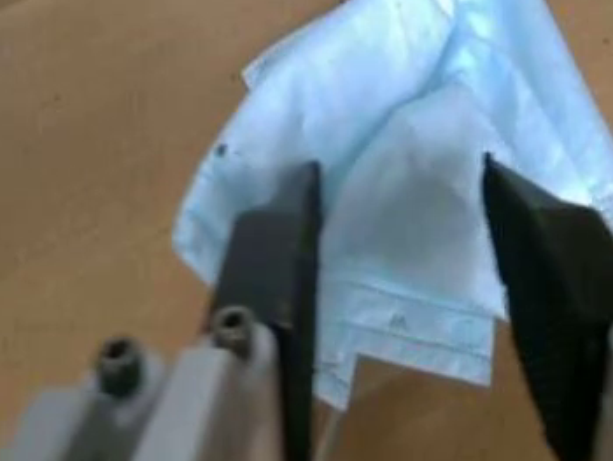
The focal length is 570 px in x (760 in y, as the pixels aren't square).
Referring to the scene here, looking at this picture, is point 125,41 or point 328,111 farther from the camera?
point 125,41

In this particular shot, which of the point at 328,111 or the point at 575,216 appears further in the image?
the point at 328,111

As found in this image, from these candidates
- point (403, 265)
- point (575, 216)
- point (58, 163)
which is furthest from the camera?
point (58, 163)

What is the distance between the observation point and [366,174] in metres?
0.143

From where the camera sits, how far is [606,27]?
0.166 m

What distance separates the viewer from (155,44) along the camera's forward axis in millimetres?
192

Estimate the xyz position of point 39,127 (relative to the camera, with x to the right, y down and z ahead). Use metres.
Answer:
(-0.086, -0.025, 0.190)

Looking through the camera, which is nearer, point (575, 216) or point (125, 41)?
point (575, 216)

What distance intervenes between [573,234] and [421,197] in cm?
4.3

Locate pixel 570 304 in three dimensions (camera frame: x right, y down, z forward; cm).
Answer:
(4.4, 0.9, 9.4)

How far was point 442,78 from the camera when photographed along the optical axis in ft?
0.503

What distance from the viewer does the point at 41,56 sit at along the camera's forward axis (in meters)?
0.199

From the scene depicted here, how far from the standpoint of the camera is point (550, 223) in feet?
0.351

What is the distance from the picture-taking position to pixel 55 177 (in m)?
0.182

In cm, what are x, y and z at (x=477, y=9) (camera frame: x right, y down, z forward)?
(4.8, -4.6, 15.6)

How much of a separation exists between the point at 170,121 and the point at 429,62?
82 millimetres

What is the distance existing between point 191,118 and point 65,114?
43mm

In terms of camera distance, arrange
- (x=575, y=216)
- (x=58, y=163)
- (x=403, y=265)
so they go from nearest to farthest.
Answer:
(x=575, y=216) < (x=403, y=265) < (x=58, y=163)

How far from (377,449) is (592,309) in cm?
6.7

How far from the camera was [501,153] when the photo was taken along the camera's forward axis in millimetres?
145

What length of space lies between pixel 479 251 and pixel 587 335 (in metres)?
0.052

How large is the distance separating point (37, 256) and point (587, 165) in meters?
0.158

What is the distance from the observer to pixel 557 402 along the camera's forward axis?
3.90 inches
